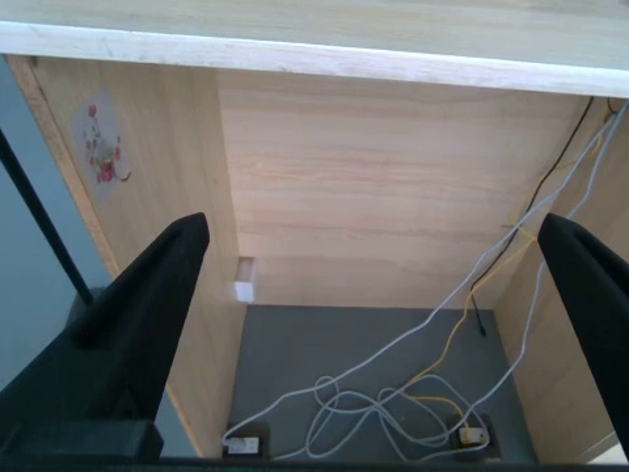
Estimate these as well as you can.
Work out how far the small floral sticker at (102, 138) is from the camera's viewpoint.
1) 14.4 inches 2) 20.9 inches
1) 14.4 inches

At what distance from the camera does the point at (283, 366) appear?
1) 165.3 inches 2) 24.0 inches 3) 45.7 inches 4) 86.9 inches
3) 45.7 inches

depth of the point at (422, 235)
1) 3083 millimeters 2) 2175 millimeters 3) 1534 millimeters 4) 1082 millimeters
4) 1082 millimeters

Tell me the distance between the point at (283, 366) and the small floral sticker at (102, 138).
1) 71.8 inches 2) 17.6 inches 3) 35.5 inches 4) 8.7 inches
3) 35.5 inches

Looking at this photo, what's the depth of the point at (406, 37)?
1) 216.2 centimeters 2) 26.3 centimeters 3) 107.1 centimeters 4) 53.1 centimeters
2) 26.3 centimeters

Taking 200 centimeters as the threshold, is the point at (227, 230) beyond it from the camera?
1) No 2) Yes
1) No

